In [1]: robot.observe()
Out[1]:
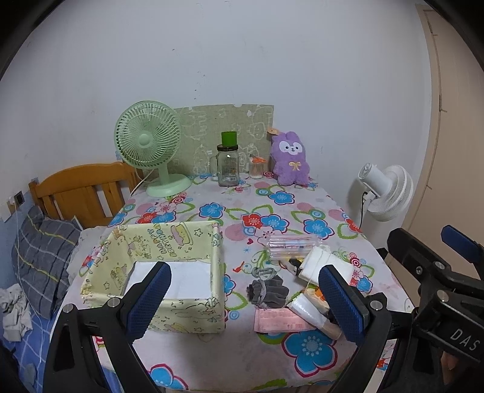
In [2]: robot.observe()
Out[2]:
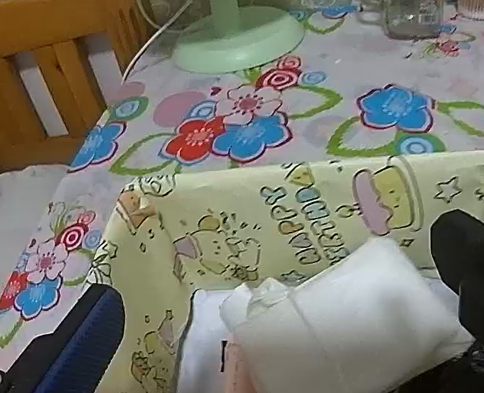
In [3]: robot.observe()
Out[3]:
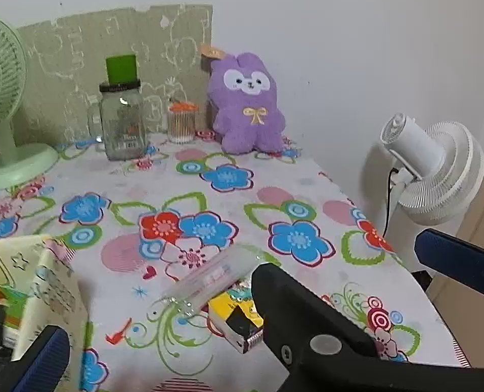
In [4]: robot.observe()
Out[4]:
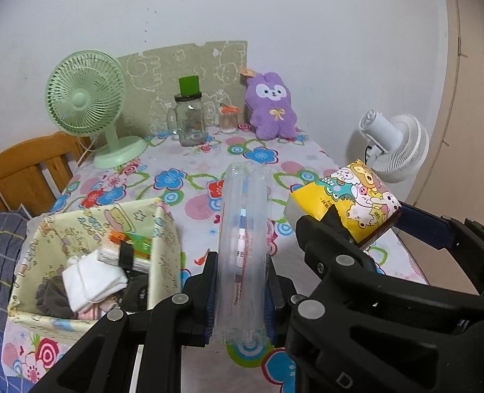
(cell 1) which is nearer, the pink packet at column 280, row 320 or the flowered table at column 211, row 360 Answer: flowered table
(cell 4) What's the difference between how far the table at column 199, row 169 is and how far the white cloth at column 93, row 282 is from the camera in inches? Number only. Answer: 11.1
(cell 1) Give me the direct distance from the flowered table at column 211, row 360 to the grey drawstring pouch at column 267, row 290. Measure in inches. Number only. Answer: 5.3
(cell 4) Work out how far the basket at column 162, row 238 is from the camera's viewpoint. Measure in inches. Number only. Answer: 7.7
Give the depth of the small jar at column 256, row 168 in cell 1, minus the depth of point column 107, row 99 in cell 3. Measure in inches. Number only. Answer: 8.5
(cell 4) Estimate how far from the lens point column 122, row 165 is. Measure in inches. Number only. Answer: 19.7
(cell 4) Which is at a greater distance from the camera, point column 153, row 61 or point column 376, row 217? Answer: point column 153, row 61
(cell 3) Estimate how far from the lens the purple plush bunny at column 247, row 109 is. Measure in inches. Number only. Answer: 21.8
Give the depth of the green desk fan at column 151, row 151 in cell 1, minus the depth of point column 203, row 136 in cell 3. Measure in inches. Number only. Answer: -6.9
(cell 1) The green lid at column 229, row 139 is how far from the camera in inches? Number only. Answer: 22.5
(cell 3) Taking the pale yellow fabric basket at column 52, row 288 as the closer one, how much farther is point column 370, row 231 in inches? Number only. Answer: 9.2
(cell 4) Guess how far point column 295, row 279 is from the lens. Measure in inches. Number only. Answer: 10.1
